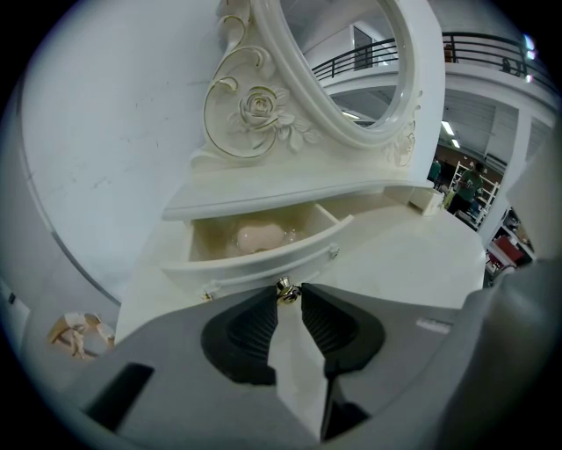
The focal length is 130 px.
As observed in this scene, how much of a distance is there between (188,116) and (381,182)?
0.363 m

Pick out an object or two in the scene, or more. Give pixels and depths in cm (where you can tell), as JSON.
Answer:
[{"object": "cream drawer", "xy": [263, 261], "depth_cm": 10.2}, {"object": "oval mirror", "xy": [351, 61]}, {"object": "carved rose", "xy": [257, 107], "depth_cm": 15.8}, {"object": "table", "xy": [399, 255], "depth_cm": 18.8}]

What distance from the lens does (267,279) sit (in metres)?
0.109

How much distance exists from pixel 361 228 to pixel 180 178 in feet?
1.195

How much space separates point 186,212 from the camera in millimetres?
103

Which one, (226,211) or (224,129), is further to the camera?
(224,129)

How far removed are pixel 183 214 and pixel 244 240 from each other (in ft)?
0.217

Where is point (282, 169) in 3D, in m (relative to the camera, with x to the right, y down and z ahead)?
(-0.002, -0.097, 0.219)

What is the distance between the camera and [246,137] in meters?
0.191

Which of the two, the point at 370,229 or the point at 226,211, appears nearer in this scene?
the point at 226,211

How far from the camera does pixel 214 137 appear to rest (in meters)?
0.174

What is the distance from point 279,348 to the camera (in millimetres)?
96

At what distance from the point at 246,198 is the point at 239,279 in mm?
72

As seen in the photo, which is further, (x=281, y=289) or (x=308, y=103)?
(x=308, y=103)

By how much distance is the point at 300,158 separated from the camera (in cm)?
24.8

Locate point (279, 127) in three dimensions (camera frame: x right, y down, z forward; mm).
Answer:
(-6, -171, 200)

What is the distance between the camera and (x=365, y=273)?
0.162 meters

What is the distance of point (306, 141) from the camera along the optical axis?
23.1cm
